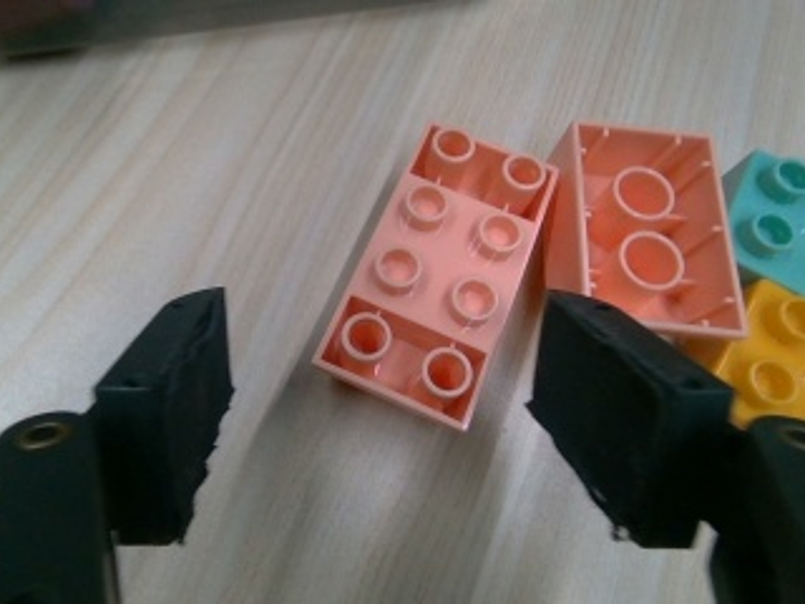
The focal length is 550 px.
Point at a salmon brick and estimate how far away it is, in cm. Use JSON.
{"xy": [433, 285], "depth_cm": 11.4}
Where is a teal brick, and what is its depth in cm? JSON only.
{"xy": [803, 227], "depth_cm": 12.0}
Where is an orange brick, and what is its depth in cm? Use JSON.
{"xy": [798, 361], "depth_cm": 10.8}
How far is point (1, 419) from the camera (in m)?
0.12
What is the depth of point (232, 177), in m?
0.14
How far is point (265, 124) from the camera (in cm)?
14.8
